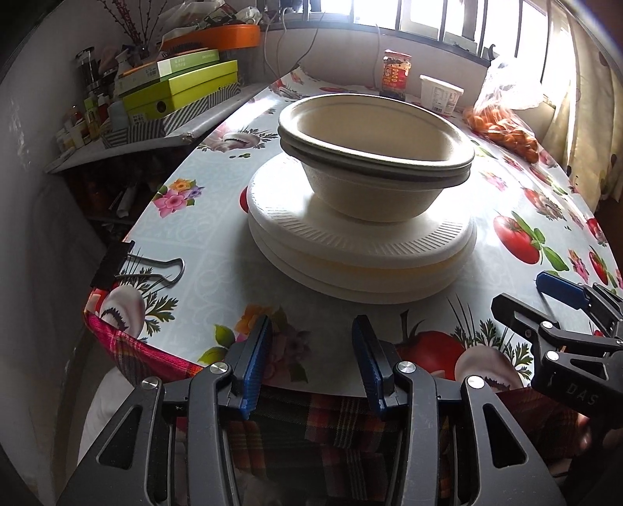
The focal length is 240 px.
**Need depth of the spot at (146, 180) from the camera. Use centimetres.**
Roughly 67.2 centimetres from the viewpoint.

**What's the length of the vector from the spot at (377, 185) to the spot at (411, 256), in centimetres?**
About 4.3 centimetres apart.

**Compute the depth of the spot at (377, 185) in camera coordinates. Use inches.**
Roughly 4.1 inches.

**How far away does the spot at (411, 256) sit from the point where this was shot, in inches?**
Looks like 4.7 inches.

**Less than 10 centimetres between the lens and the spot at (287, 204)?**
no

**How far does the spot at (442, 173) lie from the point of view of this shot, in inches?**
The depth is 3.7 inches.

